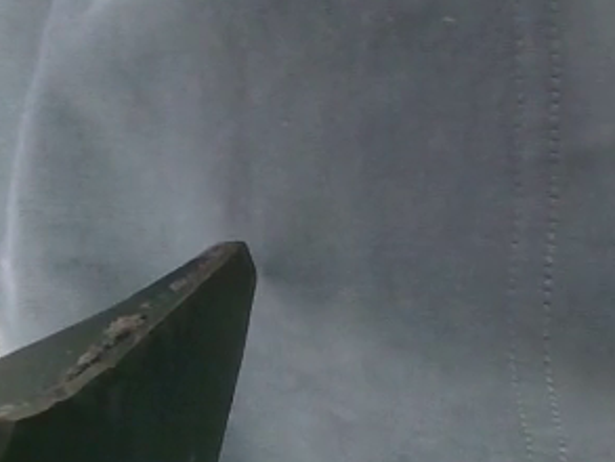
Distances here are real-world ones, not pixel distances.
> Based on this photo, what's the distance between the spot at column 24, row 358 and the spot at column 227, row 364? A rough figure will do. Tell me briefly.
5 cm or so.
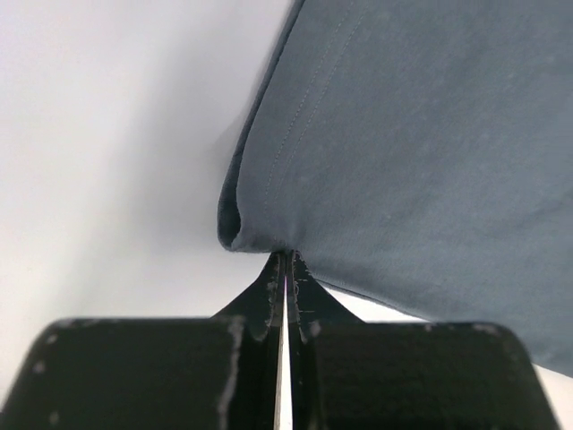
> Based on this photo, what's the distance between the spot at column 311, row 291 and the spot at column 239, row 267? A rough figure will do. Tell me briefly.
7 cm or so.
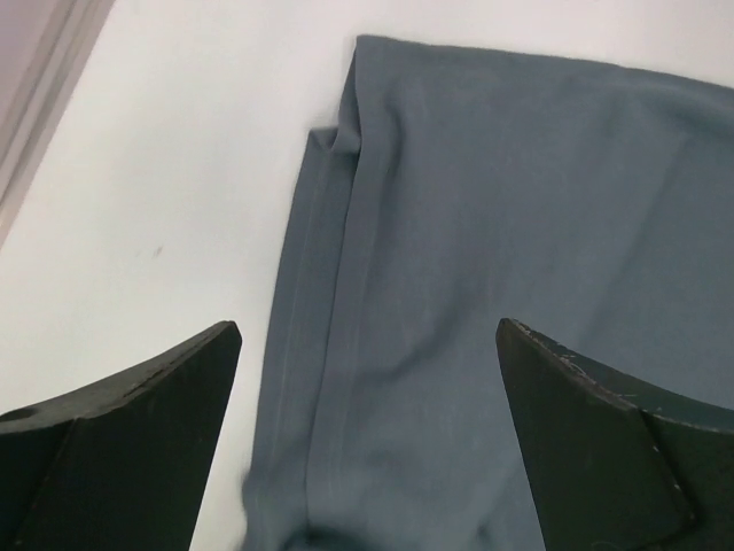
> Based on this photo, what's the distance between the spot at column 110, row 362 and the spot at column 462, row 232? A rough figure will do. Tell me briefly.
26 cm or so.
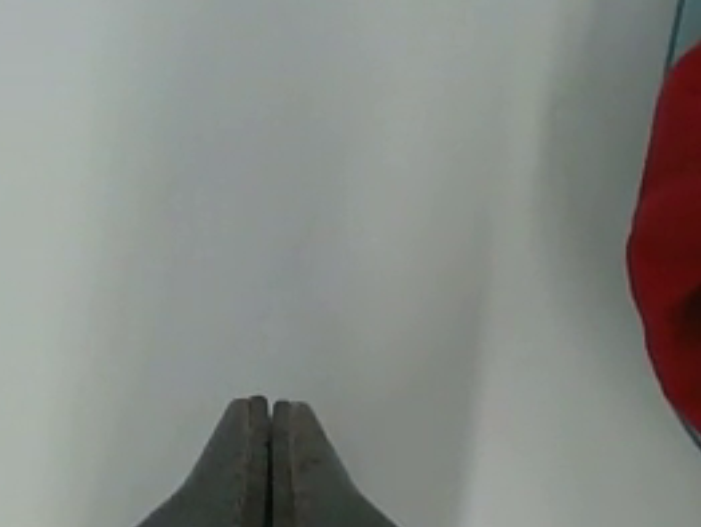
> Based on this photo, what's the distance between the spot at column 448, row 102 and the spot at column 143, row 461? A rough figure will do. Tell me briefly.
19 cm or so.
